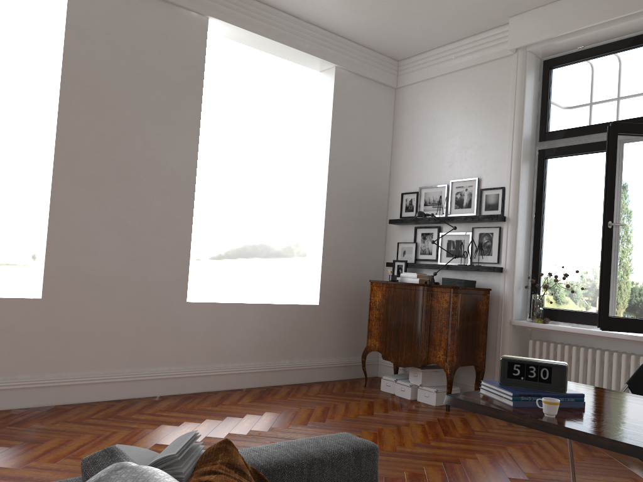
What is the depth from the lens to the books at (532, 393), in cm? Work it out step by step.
Opposite edges: (480, 388), (583, 400)
True span parallel to the image plane ≈ 45.0 cm
Apparent span = √((583 − 480)² + (400 − 388)²) = 104 px
Focal length ≈ 560 px
Depth = focal length × true span ÷ apparent span = 560 × 45.0 ÷ 104 = 242.3 cm
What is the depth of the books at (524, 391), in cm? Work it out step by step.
Opposite edges: (480, 385), (583, 398)
True span parallel to the image plane ≈ 45.3 cm
Apparent span = √((583 − 480)² + (398 − 385)²) = 104 px
Depth = focal length × true span ÷ apparent span = 560 × 45.3 ÷ 104 = 243.9 cm
